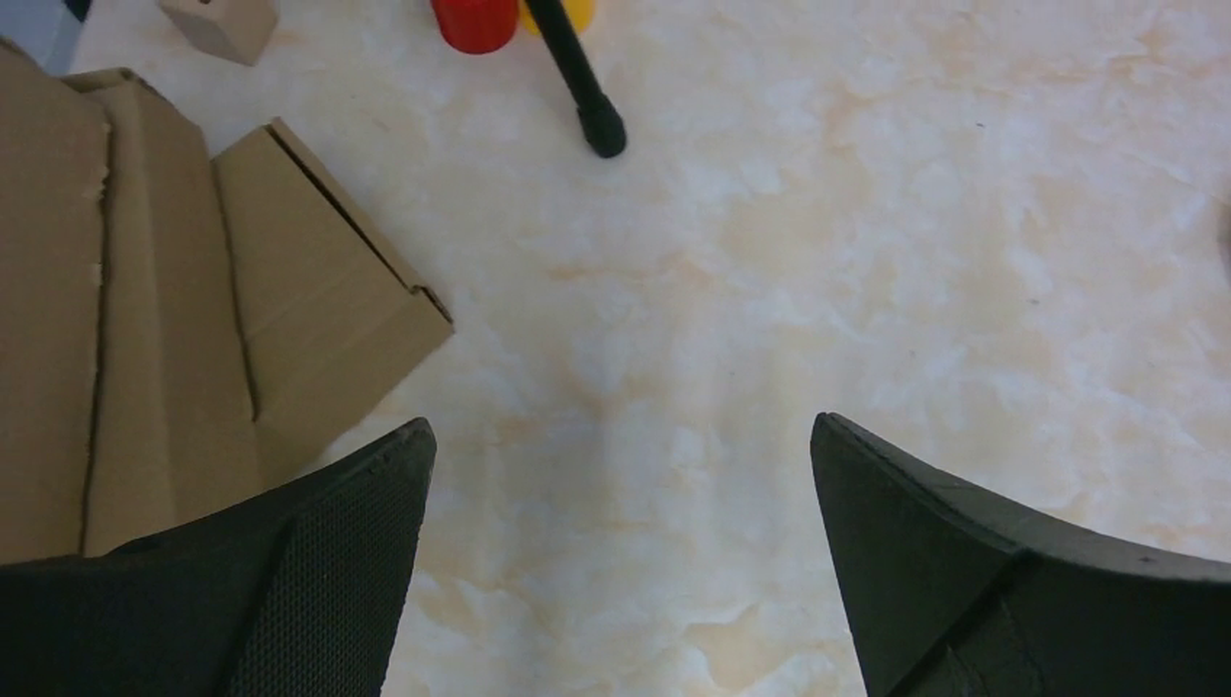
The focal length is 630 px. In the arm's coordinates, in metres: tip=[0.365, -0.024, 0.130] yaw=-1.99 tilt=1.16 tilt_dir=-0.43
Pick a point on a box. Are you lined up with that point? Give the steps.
Box: at (344, 320)
Where the gripper would land if it went straight down: (616, 475)
Gap right in the image ≈ -0.096 m
Gap up in the image ≈ 0.046 m
Image right, in the arm's axes = (cos(yaw), sin(yaw)) = (cos(-1.99), sin(-1.99)) = (-0.407, -0.913)
Image up, in the arm's axes = (-sin(yaw), cos(yaw)) = (0.913, -0.407)
Move = gap right * image right + gap up * image up = -0.096 * (-0.407, -0.913) + 0.046 * (0.913, -0.407) = (0.081, 0.069) m
New position = tip + move = (0.365, -0.024) + (0.081, 0.069) = (0.446, 0.045) m
Distance to move = sqrt(0.081^2 + 0.069^2) = 0.106 m
Lined up (within 0.02 m)? 0.106 >= 0.02, so no
